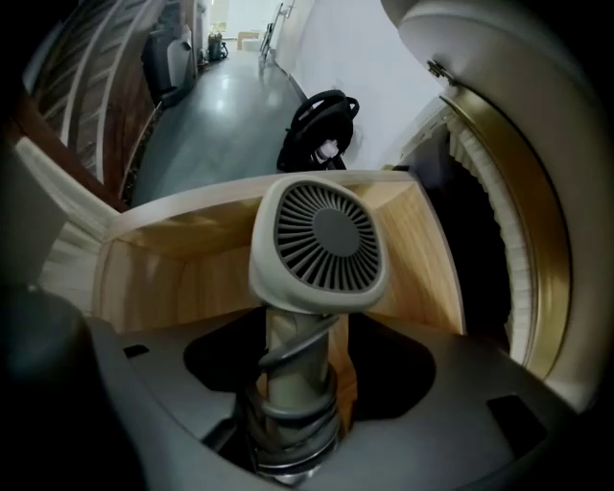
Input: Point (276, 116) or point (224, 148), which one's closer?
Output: Point (224, 148).
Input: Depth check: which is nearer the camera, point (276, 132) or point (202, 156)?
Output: Point (202, 156).
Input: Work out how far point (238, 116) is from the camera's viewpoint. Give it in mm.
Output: Approximately 1161 mm.
